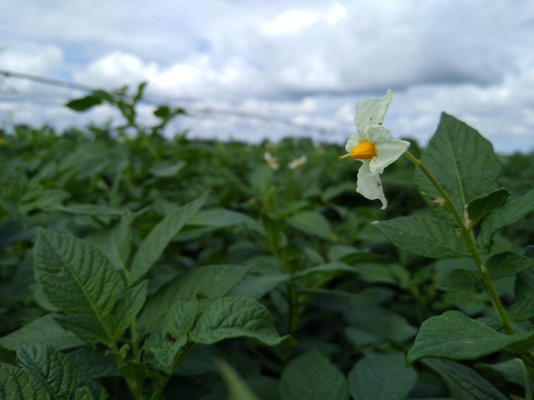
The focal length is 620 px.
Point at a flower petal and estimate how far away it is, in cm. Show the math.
Location: (370, 185)
Endpoints: (360, 167), (383, 209)
Size in pixels = √((383 - 360)² + (209 - 167)²) = 48 px
Actual size ≈ 1.5 cm
Depth = focal length · actual size / size in pixels = 620 · 1.5 / 48 = 19.4 cm
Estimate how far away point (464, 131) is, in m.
0.209
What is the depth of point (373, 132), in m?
0.189
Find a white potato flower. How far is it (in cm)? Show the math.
Location: (373, 147)
Endpoints: (373, 98), (380, 208)
Size in pixels = √((380 - 373)² + (208 - 98)²) = 110 px
Actual size ≈ 3.4 cm
Depth = focal length · actual size / size in pixels = 620 · 3.4 / 110 = 19.2 cm
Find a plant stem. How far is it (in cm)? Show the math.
Location: (471, 247)
Endpoints: (407, 151), (514, 332)
Size in pixels = √((514 - 407)² + (332 - 151)²) = 210 px
Actual size ≈ 6.1 cm
Depth = focal length · actual size / size in pixels = 620 · 6.1 / 210 = 18.0 cm
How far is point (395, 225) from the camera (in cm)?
19.9
